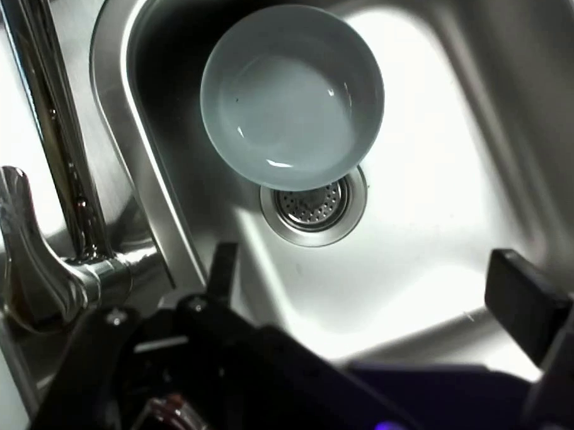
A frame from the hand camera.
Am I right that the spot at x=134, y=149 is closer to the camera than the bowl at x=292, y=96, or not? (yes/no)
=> Yes.
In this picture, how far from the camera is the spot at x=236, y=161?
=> 46.1cm.
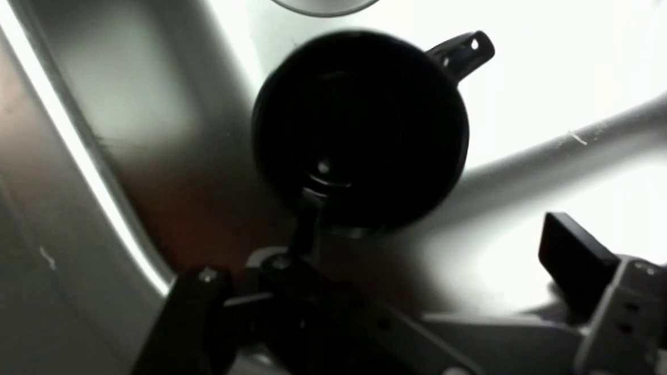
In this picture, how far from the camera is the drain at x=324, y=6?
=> 26.0cm.
